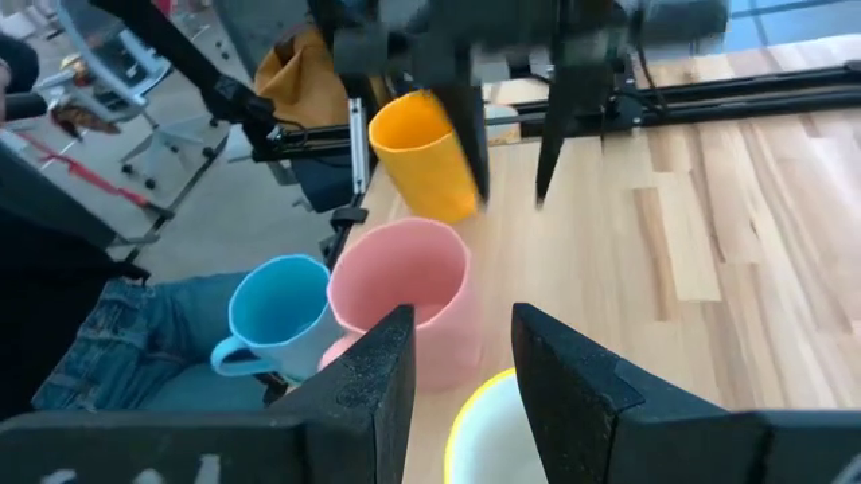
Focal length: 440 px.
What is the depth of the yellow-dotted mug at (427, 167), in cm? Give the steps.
Real size ≈ 12.1 cm
Opposite edges: (394, 101), (454, 222)
Size in the image = √((454 - 394)² + (222 - 101)²) = 135 px
Distance = focal length × real size / size in the image = 440 × 12.1 / 135 = 39.4 cm
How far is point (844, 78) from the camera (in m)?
0.59
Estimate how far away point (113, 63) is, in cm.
217.9
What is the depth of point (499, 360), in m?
0.46
